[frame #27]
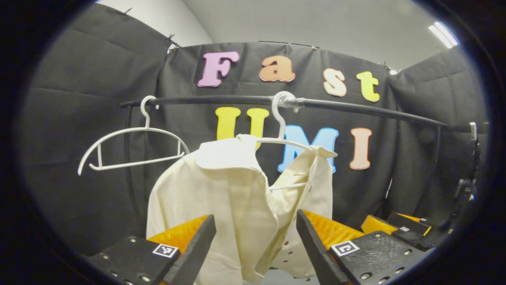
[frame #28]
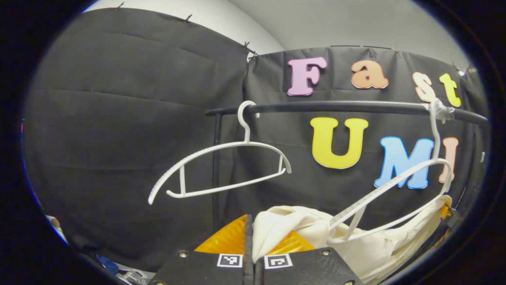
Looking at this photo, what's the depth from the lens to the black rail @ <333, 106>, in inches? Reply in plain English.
From the viewpoint of this photo, the black rail @ <333, 106> is 8.5in away.
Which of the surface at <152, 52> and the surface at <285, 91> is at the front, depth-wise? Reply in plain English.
Measured from the camera, the closer of the surface at <152, 52> and the surface at <285, 91> is the surface at <152, 52>.
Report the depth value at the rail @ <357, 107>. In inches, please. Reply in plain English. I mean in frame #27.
Looking through the camera, the rail @ <357, 107> is about 9.4in away.
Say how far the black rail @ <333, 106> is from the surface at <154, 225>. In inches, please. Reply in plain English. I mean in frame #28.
distance from the black rail @ <333, 106> to the surface at <154, 225> is roughly 39.1in
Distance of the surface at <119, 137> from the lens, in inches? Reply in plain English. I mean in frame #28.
Along the camera's viewing axis, the surface at <119, 137> is 21.8in out.
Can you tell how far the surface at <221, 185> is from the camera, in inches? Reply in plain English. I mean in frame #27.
The z-distance from the camera to the surface at <221, 185> is 8.4in.
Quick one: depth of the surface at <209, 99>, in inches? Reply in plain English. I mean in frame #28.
The surface at <209, 99> lies at roughly 36.2in from the camera.
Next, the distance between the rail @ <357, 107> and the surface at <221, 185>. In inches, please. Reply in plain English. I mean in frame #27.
Straight-line distance, the rail @ <357, 107> to the surface at <221, 185>: 11.0in.
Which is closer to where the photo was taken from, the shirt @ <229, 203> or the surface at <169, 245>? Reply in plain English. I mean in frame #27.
In the depth comparison of the shirt @ <229, 203> and the surface at <169, 245>, the closer one is the surface at <169, 245>.
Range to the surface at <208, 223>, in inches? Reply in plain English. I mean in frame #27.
The surface at <208, 223> is at a depth of 5.3in.
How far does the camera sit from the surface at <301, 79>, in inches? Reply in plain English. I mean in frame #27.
The surface at <301, 79> is at a depth of 34.1in.
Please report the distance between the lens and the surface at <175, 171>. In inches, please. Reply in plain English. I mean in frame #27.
The camera's distance to the surface at <175, 171> comes out to 7.5in.
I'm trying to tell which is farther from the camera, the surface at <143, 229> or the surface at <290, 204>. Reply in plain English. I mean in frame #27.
When the surface at <143, 229> and the surface at <290, 204> are compared by camera distance, the farther is the surface at <143, 229>.
